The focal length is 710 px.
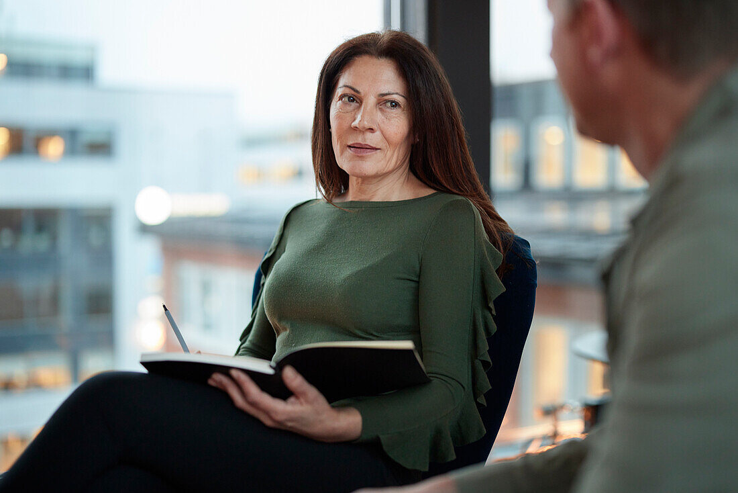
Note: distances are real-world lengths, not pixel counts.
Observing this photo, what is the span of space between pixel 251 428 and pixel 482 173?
4.86 feet

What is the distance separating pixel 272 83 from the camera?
2.71 m

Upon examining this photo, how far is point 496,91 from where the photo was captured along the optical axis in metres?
4.19

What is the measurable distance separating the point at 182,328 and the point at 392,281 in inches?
65.6

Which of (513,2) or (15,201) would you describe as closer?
(15,201)

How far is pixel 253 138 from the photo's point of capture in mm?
2781

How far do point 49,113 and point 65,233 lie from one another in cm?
40

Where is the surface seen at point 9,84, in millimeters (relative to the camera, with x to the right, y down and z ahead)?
(-1138, -511, 2266)

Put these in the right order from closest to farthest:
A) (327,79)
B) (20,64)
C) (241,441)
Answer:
(241,441)
(327,79)
(20,64)

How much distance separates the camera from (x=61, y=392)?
8.37 feet

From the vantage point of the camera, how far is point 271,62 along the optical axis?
268 cm

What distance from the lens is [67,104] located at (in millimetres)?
2400

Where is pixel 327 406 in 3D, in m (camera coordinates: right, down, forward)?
(-0.07, 0.26, 1.17)

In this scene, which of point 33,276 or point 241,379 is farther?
point 33,276

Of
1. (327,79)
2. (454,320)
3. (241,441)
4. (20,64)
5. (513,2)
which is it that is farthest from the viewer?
(513,2)

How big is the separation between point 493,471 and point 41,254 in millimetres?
2056

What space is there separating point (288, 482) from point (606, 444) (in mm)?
691

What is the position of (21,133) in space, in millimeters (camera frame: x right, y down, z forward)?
(-1118, -364, 2303)

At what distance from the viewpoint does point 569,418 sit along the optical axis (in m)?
4.02

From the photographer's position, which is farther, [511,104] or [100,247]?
[511,104]

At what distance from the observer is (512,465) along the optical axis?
792 mm

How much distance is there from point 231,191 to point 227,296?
42 cm

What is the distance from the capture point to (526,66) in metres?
4.00
